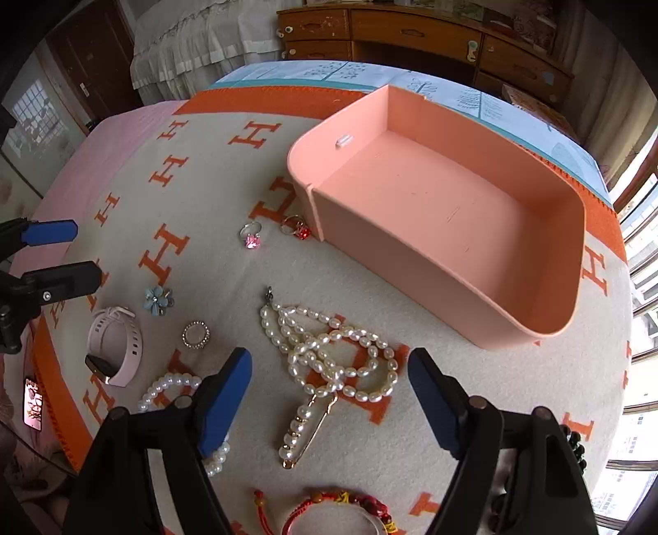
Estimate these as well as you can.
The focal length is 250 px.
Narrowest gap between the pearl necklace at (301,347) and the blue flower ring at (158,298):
0.068m
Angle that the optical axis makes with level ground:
64°
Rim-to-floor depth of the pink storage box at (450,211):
0.045m
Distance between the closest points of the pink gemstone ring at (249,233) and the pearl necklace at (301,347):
0.033m
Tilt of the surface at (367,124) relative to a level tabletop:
89°
